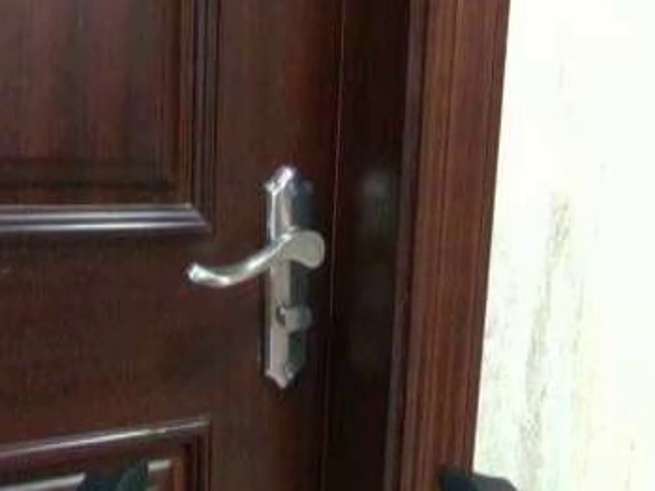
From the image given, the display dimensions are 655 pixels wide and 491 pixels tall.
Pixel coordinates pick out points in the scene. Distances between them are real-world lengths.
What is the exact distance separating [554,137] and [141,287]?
384mm

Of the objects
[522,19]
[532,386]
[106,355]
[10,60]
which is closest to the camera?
[10,60]

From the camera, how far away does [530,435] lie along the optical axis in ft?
2.011

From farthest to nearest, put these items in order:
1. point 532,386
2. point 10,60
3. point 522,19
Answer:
point 532,386 → point 522,19 → point 10,60

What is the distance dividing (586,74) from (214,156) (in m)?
0.345

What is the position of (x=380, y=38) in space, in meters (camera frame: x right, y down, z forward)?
(0.043, -0.132, 0.533)

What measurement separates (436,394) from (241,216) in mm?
205

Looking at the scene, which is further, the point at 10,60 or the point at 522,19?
the point at 522,19

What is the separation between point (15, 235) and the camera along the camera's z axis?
0.455 meters

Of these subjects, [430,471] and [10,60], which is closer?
[10,60]

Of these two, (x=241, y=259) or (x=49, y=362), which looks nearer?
(x=49, y=362)

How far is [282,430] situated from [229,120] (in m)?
0.228

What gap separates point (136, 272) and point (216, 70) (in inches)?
5.79

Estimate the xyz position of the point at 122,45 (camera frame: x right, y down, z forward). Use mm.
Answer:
(-165, -121, 483)

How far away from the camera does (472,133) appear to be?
506mm

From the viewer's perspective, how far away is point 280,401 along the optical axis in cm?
58.6

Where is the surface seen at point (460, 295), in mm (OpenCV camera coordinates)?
(109, 31, 517)

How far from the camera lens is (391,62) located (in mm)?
520

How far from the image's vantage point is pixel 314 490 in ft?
2.021

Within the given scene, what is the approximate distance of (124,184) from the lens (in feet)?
1.622

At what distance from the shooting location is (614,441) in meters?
0.675

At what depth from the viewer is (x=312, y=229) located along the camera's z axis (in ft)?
1.886

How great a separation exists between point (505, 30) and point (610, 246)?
230mm
